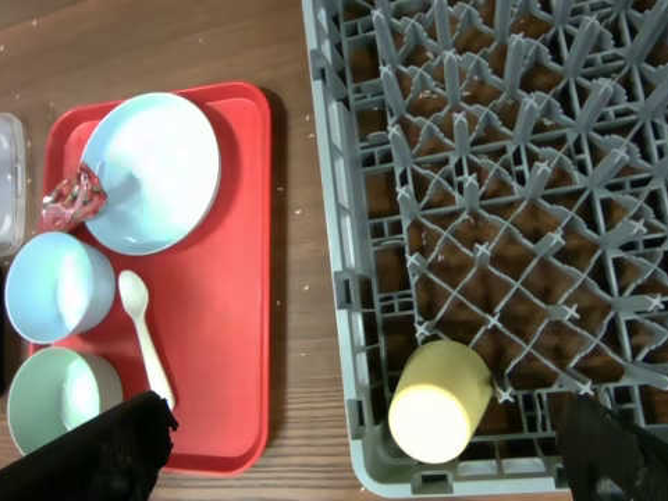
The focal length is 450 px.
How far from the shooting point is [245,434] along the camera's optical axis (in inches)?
18.04

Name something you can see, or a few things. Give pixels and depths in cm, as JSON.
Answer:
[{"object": "yellow cup", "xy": [439, 401], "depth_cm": 30.3}]

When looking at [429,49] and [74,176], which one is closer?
[429,49]

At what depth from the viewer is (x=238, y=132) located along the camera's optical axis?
50.6 cm

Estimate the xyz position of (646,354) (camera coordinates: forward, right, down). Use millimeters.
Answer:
(355, 258, 86)

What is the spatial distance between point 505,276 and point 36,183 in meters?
0.571

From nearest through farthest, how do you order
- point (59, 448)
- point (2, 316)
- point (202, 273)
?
point (59, 448) < point (202, 273) < point (2, 316)

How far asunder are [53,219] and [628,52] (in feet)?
2.012

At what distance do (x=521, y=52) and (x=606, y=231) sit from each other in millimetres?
169

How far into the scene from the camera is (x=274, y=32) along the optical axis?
1.677 feet

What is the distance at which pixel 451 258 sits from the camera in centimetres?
41.7

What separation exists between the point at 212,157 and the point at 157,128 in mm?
89

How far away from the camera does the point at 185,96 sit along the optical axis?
1.726ft

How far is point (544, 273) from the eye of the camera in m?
0.391

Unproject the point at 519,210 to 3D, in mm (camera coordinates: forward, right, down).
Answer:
(394, 167, -35)

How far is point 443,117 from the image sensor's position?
428 mm

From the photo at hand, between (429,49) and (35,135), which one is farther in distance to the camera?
(35,135)

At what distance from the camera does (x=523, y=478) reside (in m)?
0.293
